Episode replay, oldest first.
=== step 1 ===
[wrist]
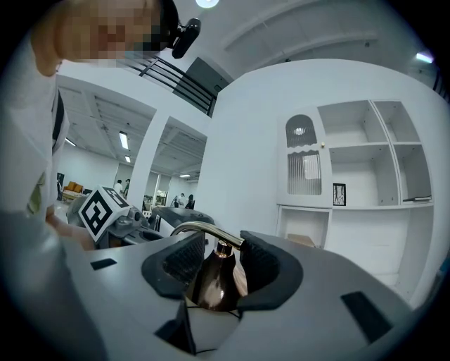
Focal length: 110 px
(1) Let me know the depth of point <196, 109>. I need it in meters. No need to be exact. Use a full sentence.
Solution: Point <196, 109> sits 1.8 meters from the camera.
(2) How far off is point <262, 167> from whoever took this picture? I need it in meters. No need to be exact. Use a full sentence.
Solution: The distance from the camera to point <262, 167> comes out to 1.0 meters.
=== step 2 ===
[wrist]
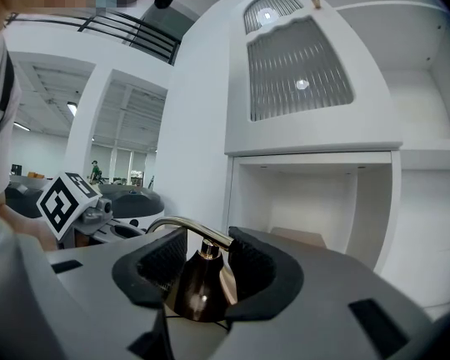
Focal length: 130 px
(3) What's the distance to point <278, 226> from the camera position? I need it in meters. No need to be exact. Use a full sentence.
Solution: Relative to the camera, point <278, 226> sits at a depth of 0.4 meters.
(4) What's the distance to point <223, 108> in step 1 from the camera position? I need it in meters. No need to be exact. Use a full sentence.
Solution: The distance from the camera to point <223, 108> in step 1 comes out to 1.8 meters.
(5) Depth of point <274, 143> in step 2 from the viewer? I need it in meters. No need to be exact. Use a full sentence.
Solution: Relative to the camera, point <274, 143> in step 2 sits at a depth of 0.2 meters.
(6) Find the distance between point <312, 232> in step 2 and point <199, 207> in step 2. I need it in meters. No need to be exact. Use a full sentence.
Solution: A string stretched from point <312, 232> in step 2 to point <199, 207> in step 2 would measure 0.6 meters.
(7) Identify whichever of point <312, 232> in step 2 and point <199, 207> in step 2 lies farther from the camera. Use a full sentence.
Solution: Of point <312, 232> in step 2 and point <199, 207> in step 2, the one farther from the camera is point <199, 207> in step 2.
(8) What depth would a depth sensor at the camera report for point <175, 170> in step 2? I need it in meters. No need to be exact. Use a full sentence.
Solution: Point <175, 170> in step 2 sits 1.0 meters from the camera.
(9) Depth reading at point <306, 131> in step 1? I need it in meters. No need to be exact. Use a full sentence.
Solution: Relative to the camera, point <306, 131> in step 1 sits at a depth of 0.5 meters.
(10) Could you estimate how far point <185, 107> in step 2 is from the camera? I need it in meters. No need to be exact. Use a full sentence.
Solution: The depth of point <185, 107> in step 2 is 1.0 meters.
